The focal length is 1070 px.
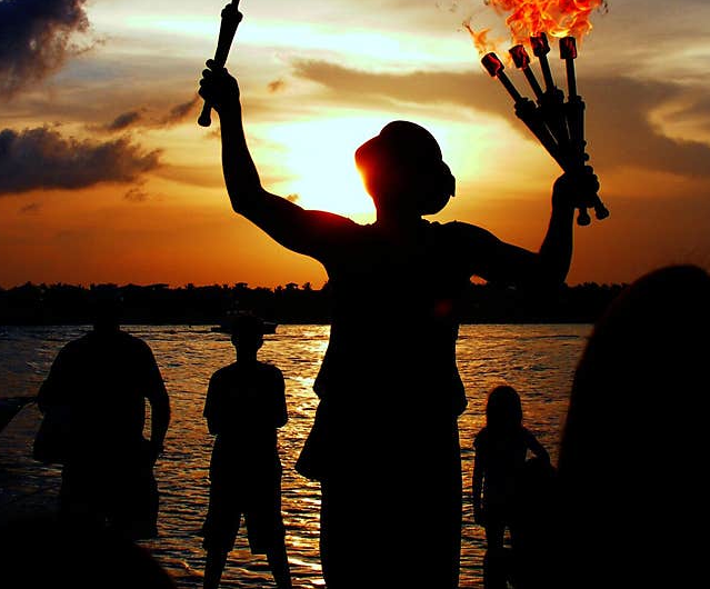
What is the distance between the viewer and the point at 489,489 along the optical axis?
7.21 m

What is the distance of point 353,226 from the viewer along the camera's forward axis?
322cm

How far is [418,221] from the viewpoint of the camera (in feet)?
10.8

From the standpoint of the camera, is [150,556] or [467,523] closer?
[150,556]

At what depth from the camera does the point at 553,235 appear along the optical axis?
3.35 m

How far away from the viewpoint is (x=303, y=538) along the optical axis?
11.2 m

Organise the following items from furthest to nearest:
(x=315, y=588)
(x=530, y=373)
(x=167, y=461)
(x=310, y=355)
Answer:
(x=310, y=355) > (x=530, y=373) > (x=167, y=461) > (x=315, y=588)

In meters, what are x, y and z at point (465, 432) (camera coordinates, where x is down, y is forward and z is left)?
(3.12, 24.12, -2.48)

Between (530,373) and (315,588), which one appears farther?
(530,373)

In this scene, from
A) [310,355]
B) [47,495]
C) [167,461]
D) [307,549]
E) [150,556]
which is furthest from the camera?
[310,355]

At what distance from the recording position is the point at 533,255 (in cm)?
328

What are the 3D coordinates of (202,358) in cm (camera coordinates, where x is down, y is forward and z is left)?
(363, 6112, 863)

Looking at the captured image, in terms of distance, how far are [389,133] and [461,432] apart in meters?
20.7

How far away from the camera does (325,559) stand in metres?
3.17

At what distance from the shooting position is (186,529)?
11.8 metres

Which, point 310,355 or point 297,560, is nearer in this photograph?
point 297,560

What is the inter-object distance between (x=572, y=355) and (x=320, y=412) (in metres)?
73.3

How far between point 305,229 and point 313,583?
20.3 ft

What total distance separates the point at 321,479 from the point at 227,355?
6121 centimetres

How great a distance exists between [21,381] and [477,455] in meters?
40.4

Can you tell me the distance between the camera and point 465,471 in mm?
17074

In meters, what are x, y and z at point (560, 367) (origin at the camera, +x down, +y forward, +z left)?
(3.90, 57.01, -11.00)

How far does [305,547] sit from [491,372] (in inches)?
1579
